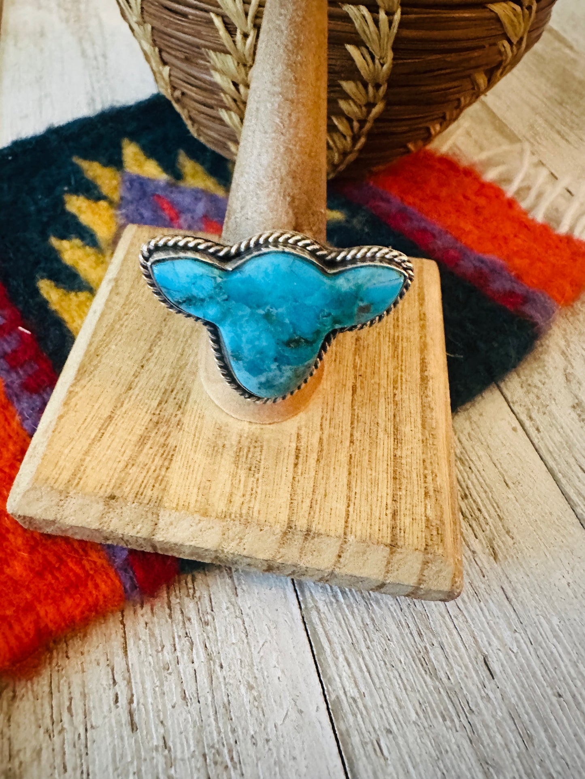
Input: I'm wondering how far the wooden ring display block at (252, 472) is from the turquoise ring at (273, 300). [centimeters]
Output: 4 cm.
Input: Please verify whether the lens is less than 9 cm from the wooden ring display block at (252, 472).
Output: No.
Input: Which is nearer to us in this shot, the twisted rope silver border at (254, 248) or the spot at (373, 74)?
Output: The twisted rope silver border at (254, 248).
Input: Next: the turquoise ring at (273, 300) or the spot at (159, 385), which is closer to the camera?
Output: The turquoise ring at (273, 300).
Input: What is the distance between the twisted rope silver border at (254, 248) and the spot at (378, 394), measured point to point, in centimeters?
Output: 5 cm.
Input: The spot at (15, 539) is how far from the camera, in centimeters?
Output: 18 cm.
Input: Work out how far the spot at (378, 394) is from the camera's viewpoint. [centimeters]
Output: 19 cm.
